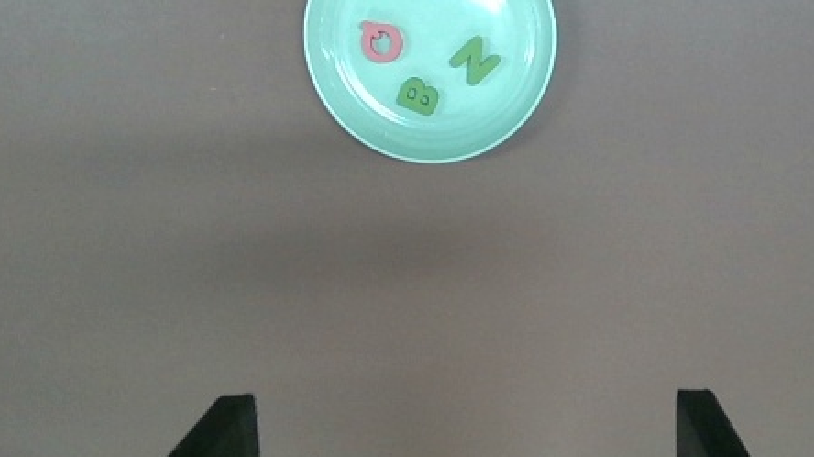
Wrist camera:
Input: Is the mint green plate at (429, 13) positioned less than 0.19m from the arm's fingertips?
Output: no
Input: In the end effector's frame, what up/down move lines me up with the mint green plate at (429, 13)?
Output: 0.118m up
